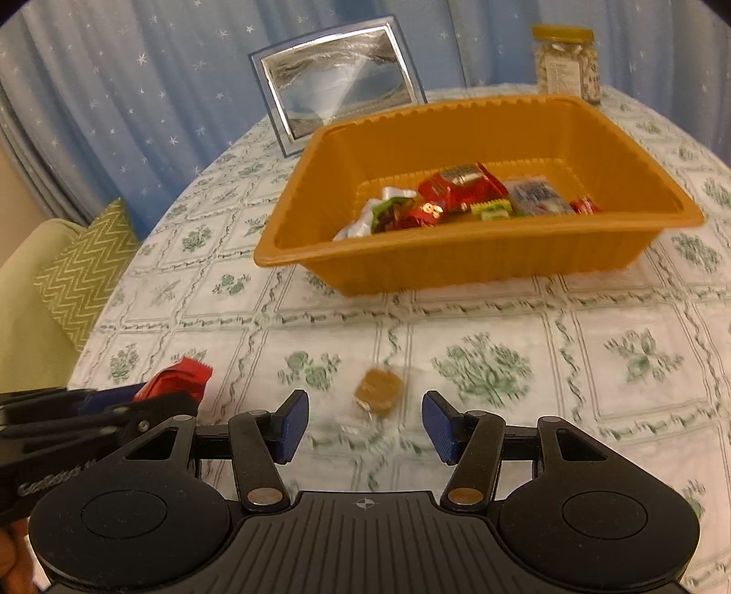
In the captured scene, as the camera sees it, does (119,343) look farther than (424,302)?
Yes

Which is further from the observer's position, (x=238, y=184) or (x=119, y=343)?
(x=238, y=184)

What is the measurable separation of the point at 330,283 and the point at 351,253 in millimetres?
53

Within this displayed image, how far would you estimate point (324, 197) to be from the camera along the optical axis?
260 millimetres

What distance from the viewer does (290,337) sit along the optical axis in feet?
0.728

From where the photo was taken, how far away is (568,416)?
0.139m

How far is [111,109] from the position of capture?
2.146ft

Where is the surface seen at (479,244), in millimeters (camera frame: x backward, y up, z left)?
(-168, 37, -60)

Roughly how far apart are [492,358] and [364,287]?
0.303 ft

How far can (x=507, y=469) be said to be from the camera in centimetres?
12.6

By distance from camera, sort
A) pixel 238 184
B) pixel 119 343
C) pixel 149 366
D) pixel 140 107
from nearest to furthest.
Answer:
pixel 149 366, pixel 119 343, pixel 238 184, pixel 140 107

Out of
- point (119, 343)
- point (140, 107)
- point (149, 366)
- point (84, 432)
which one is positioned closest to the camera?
point (84, 432)

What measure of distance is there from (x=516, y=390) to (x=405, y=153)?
0.247 meters

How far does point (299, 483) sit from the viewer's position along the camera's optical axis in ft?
0.509

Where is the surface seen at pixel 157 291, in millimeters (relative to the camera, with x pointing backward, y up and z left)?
(-317, 27, 222)

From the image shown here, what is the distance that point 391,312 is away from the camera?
213 mm

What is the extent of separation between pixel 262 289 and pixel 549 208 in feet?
0.742

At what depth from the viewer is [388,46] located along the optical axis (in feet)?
1.197

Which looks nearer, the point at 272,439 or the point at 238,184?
the point at 272,439

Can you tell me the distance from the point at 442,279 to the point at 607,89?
0.621 meters

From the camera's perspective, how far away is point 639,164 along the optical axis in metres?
0.160

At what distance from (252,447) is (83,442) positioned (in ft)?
0.240

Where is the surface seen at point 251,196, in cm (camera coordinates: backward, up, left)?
(-38.1, 14.6, 13.7)
